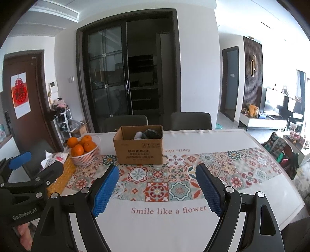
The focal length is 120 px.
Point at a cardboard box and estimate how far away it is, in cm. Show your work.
Location: (140, 148)
Edges: (113, 144), (162, 144)
Apparent span = 162 − 113 = 49 px
True span ≈ 22.8 cm
Distance = focal length × true span / apparent span = 120 × 22.8 / 49 = 55.8 cm
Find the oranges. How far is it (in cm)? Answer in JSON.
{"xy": [82, 145], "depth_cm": 60.3}
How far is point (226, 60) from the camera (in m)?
2.903
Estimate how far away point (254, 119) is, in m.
1.999
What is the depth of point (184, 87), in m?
1.523
